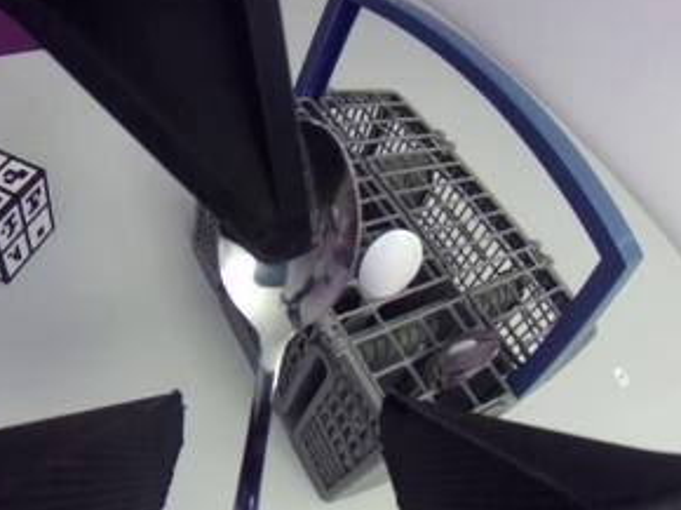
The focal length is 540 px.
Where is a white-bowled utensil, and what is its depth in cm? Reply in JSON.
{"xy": [386, 257], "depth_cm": 22.9}
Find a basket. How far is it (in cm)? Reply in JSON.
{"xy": [440, 273], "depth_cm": 25.9}
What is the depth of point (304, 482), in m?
0.300
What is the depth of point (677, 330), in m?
0.459
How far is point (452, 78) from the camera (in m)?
0.655
